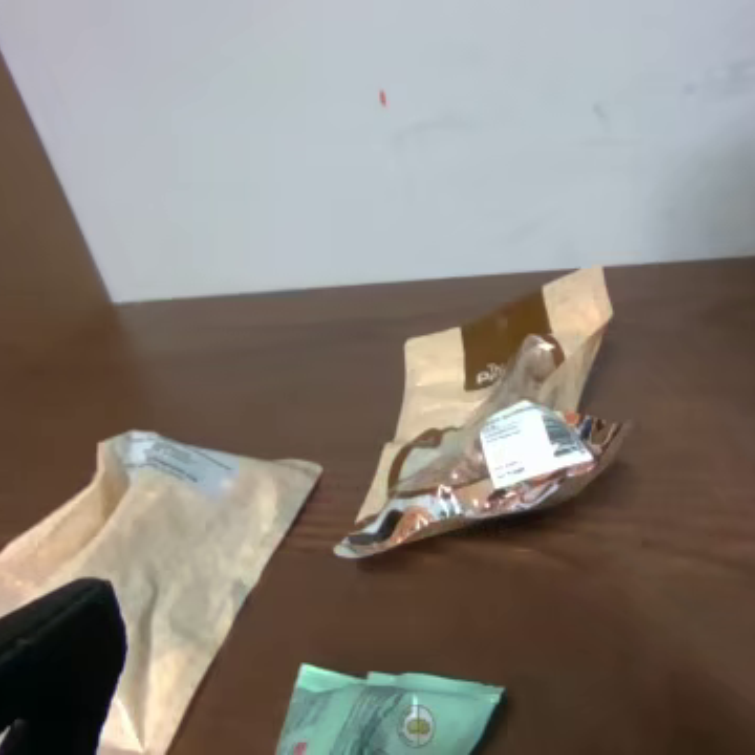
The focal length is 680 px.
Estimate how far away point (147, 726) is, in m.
0.283
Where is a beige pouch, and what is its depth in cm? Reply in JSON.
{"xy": [177, 521], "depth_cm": 35.1}
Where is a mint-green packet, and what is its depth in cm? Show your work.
Position in the image: (386, 714)
Edges: (288, 709), (493, 709)
Apparent span = 493 - 288 = 205 px
Physical span ≈ 7.6 cm
Distance from the camera = focal length · physical span / apparent span = 680 · 7.6 / 205 = 25.2 cm
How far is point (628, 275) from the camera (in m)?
0.590
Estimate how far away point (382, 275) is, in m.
0.665
